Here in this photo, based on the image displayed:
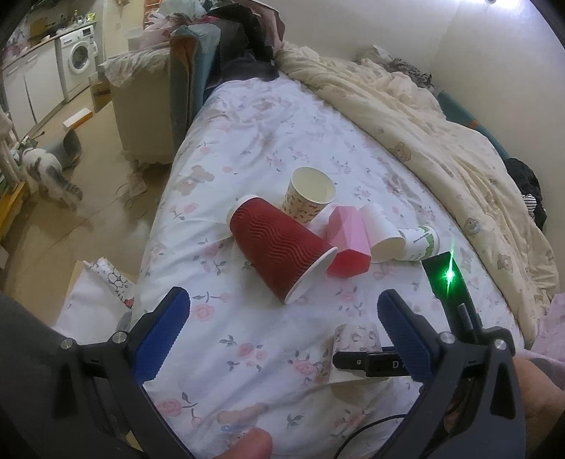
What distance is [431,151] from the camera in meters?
0.514

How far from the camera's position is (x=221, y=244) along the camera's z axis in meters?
0.278

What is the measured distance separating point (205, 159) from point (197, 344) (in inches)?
11.13

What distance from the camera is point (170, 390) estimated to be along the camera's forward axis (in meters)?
0.148

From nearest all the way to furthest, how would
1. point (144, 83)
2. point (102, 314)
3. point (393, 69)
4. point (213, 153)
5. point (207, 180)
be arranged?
point (207, 180) → point (213, 153) → point (102, 314) → point (144, 83) → point (393, 69)

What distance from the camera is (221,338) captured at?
0.675 ft

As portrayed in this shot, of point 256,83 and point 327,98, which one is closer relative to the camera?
point 256,83

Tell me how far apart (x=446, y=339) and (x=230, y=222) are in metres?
0.251

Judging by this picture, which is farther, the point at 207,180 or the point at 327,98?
the point at 327,98

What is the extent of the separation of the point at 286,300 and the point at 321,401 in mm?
130

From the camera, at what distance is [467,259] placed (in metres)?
0.389

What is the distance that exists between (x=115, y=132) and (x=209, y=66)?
1065mm

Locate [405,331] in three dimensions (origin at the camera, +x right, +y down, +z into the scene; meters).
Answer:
(0.053, 0.044, 0.077)

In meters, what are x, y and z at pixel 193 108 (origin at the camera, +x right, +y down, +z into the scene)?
(-0.211, -0.287, 0.440)

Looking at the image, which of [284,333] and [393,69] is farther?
[393,69]

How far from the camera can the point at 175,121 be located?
46.4cm

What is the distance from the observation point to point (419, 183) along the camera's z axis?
50.6cm

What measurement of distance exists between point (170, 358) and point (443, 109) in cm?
169.9

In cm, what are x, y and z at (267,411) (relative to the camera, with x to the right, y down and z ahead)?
(-1.6, 18.6, 17.0)

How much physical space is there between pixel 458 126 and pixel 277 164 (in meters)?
0.948

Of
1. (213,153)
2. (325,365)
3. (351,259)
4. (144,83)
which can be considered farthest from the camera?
(144,83)

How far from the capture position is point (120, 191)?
0.816 m

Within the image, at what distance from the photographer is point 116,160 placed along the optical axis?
893mm
